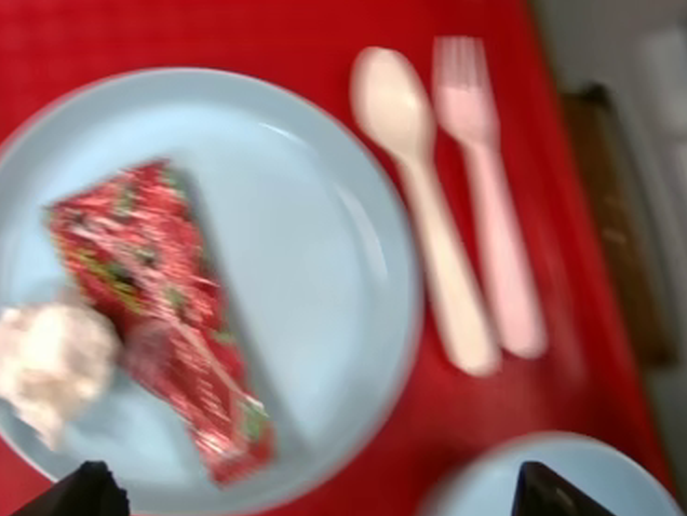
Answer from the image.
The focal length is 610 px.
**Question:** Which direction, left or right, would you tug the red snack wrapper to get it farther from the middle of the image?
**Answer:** Left.

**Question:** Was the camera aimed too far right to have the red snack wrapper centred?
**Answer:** Yes.

